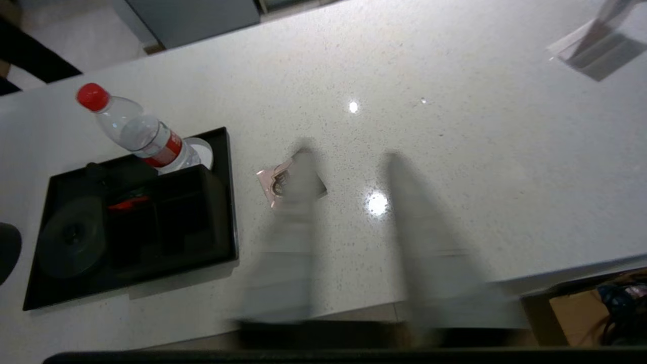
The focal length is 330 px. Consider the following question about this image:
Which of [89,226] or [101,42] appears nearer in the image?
[89,226]

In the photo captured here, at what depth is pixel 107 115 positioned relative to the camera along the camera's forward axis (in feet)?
1.346

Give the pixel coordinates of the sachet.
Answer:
(291, 179)

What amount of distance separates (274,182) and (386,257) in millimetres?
212

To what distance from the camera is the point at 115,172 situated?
1.880 feet

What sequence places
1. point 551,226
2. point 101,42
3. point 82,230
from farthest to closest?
point 101,42
point 82,230
point 551,226

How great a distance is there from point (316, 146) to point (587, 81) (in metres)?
0.417

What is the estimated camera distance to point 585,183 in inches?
16.34

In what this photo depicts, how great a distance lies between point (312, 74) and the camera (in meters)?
0.592

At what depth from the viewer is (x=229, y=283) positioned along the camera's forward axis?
47.4 centimetres

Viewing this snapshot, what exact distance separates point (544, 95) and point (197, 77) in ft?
2.003

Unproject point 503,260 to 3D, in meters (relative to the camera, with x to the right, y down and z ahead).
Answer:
(0.225, 0.096, 0.400)

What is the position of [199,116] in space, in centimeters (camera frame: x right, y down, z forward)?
(-23.4, -12.7, 60.5)

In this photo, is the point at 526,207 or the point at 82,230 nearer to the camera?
the point at 526,207

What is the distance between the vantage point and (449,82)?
521mm

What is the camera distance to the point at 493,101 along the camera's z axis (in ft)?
1.607

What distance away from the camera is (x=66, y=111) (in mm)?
670

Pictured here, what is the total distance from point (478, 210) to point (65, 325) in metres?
0.618
